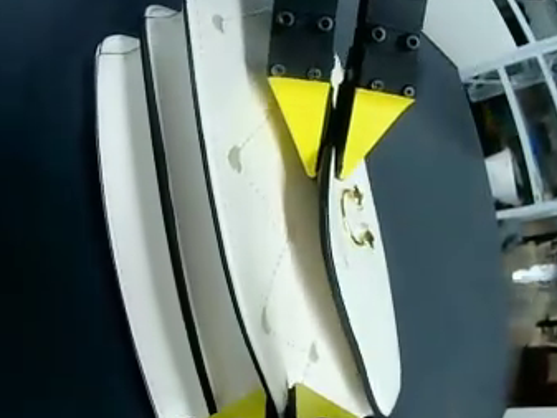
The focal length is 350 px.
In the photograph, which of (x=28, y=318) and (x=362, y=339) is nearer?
(x=28, y=318)

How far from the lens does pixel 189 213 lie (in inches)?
4.47

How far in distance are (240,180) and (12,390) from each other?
11.8 centimetres

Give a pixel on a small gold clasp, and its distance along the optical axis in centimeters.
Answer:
(354, 220), 15.5 centimeters

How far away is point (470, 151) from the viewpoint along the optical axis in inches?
21.06

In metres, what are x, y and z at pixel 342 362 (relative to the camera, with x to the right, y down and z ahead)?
(0.027, 0.062, 0.131)

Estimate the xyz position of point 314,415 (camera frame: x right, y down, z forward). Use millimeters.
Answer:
(10, 55, 82)

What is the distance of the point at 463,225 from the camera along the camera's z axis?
42.8 centimetres

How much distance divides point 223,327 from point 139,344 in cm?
4.9

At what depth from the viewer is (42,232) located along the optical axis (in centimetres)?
11.6

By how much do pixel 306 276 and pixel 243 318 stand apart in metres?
0.04

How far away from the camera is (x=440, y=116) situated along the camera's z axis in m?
0.46

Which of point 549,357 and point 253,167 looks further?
point 549,357

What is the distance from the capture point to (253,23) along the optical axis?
13.5cm

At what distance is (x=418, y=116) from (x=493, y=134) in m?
2.68

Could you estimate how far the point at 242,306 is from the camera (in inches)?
3.81

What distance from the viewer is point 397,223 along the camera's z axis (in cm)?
29.7

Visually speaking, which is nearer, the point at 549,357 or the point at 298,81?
the point at 298,81
